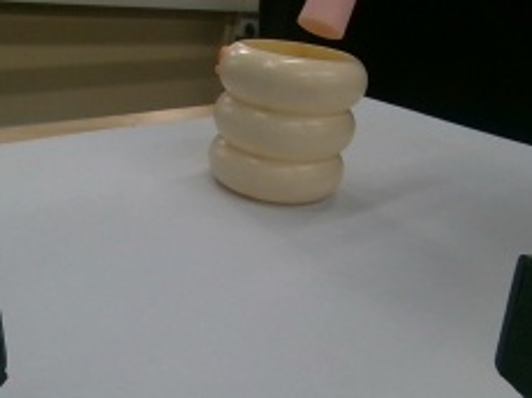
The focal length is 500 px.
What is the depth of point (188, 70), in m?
1.874
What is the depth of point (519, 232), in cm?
35.6
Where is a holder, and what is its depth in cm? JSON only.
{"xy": [287, 121], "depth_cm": 32.7}
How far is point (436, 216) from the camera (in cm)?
36.8
